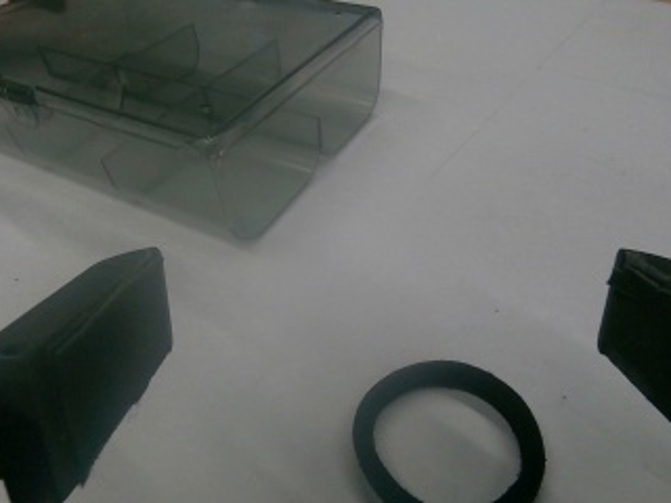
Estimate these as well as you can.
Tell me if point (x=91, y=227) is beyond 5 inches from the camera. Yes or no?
yes
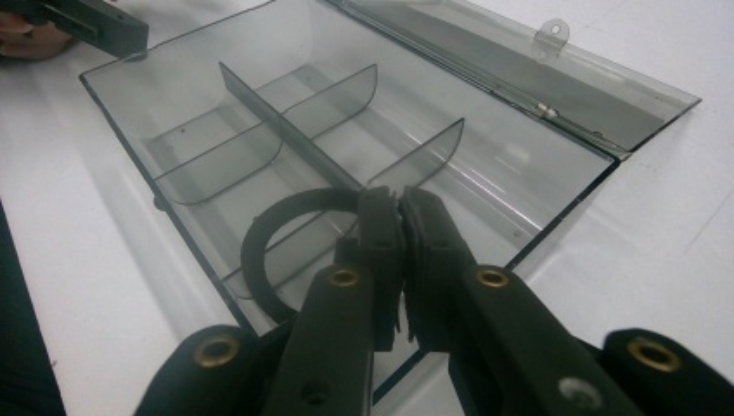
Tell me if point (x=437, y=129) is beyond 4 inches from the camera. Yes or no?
yes
